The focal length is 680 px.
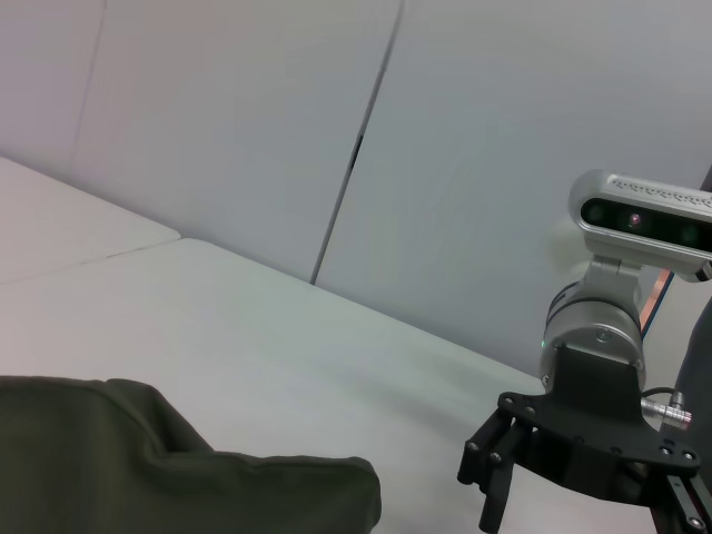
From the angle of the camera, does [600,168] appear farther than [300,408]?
Yes

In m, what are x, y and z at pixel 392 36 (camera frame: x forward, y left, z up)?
(0.801, -0.051, 0.276)

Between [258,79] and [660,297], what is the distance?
1.872ft

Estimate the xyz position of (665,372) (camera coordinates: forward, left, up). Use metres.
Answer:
(0.870, -0.403, -0.129)

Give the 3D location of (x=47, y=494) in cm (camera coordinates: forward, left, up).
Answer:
(36.5, 16.0, -11.9)

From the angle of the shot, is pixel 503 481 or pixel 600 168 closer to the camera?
pixel 503 481

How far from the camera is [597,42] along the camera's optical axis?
74.8 centimetres

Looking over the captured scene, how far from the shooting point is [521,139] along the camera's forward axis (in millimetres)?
789

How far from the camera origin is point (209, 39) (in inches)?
33.84

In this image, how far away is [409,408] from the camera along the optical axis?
0.62 m

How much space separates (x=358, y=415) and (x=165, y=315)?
210 millimetres

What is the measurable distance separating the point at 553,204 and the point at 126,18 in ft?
1.93

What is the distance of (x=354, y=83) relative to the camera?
2.702 feet

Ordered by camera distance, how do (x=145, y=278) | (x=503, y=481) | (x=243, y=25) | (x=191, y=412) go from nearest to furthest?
(x=503, y=481) < (x=191, y=412) < (x=145, y=278) < (x=243, y=25)

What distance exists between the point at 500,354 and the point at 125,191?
54.5cm

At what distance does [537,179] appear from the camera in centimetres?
79.4

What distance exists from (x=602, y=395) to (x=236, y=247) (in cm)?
62.4

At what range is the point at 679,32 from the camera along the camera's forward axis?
28.66 inches

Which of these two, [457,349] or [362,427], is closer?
[362,427]

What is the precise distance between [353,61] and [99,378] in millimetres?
496

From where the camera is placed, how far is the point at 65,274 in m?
0.66

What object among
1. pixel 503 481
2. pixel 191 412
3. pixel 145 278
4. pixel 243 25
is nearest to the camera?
pixel 503 481

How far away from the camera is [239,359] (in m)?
0.60
